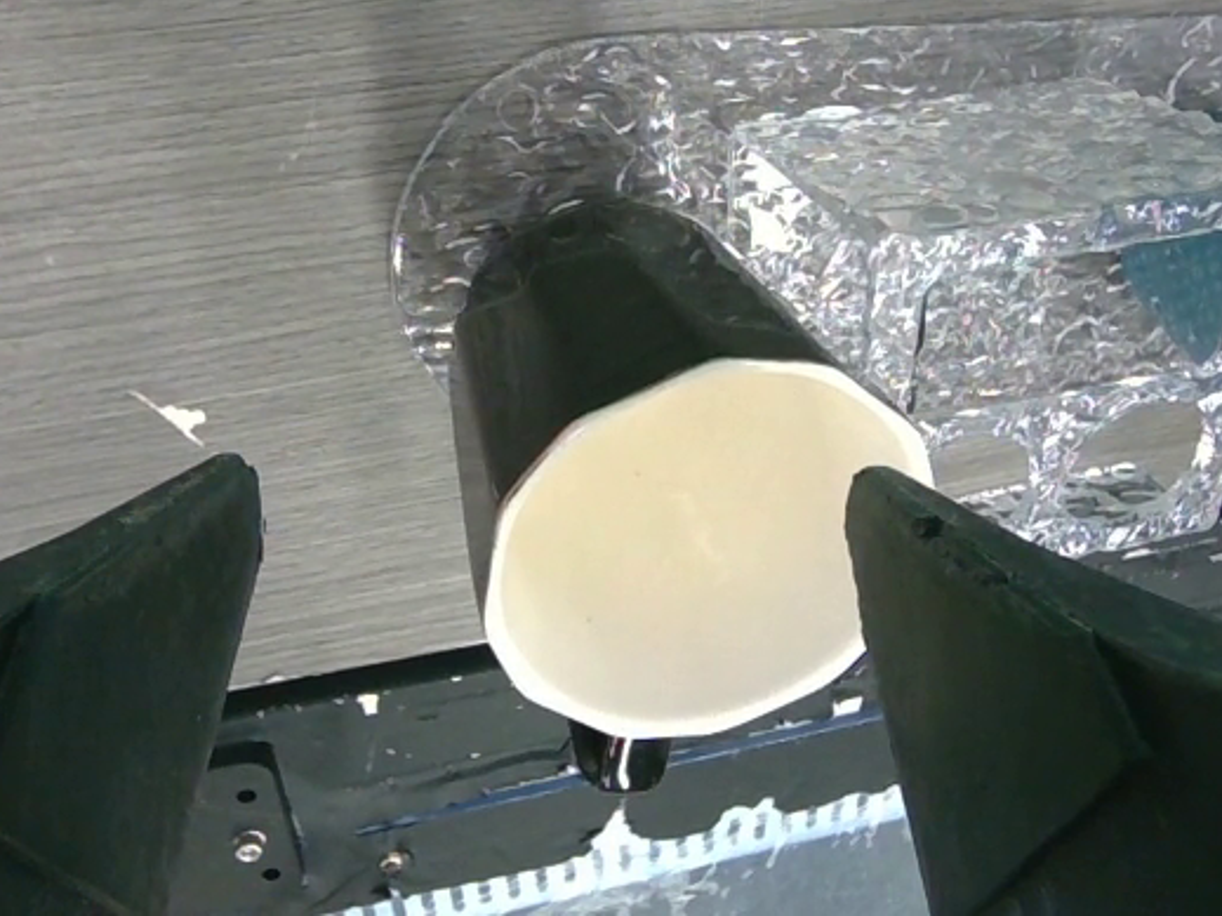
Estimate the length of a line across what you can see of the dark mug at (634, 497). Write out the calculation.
True span ≈ 7.7 cm
Edges: (495, 649), (795, 324)
Span in pixels = √((795 - 495)² + (649 - 324)²) = 442 px
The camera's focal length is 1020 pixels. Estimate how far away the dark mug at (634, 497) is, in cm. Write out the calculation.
Distance = focal length × true span / span in pixels = 1020 × 7.7 / 442 = 17.8 cm
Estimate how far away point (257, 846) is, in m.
0.343
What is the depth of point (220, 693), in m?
0.133
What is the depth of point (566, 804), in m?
0.371
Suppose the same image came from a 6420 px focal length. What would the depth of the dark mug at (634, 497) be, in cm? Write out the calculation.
Distance = focal length × true span / span in pixels = 6420 × 7.7 / 442 = 111.8 cm
